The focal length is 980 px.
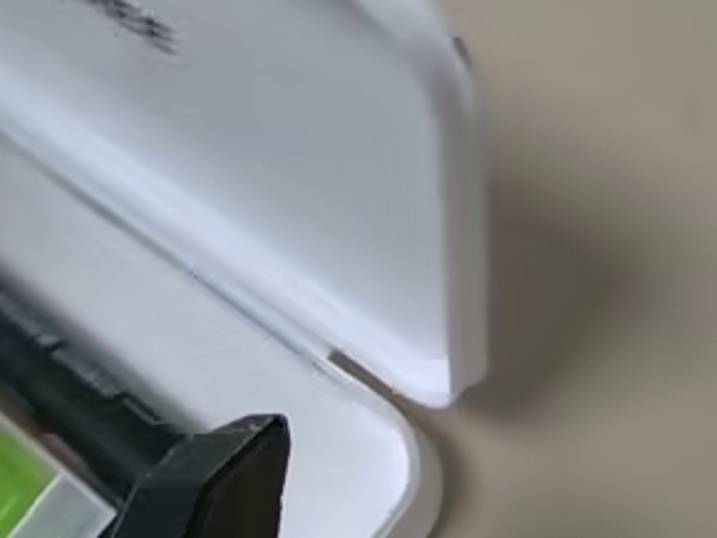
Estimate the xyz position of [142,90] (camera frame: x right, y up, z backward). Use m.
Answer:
(-0.040, 0.033, -0.197)

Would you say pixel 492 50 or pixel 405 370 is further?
pixel 492 50

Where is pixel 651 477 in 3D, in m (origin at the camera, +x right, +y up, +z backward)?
(0.054, -0.038, -0.174)

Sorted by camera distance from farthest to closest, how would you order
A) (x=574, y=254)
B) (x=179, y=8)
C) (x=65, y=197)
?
(x=65, y=197) → (x=574, y=254) → (x=179, y=8)

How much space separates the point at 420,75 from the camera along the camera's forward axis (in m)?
0.12

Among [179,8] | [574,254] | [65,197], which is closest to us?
[179,8]

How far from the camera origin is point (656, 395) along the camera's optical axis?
0.18 metres

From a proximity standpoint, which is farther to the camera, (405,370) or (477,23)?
(477,23)

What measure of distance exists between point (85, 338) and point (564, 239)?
10.5cm

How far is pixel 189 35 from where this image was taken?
0.553 ft

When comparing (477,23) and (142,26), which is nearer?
(142,26)

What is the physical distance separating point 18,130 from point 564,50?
12.6 centimetres

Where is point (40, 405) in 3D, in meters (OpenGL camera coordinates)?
(-0.063, -0.028, -0.204)

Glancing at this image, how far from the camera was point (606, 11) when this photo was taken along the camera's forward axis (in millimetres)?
220

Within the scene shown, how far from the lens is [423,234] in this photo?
14.7cm

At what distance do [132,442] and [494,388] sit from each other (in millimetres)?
71

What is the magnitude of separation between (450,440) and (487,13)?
3.96 inches

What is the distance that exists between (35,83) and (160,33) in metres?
0.07

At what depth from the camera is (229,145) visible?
184 mm

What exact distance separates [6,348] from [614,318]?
0.409 ft

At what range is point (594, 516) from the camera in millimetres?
174

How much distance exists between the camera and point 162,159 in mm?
210

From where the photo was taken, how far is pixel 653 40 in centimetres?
21.3
